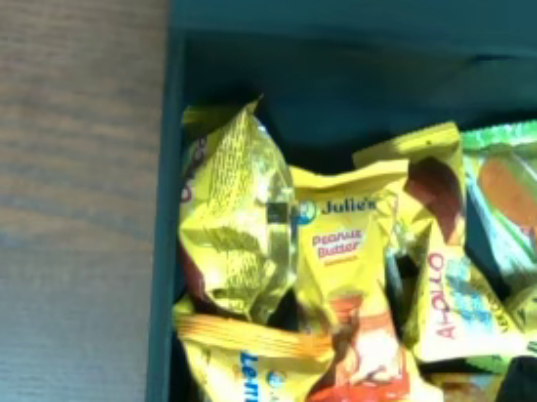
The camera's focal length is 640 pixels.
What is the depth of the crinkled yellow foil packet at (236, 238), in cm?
26.8
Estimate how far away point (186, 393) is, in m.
0.270
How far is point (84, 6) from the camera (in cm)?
32.0
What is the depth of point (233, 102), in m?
0.308
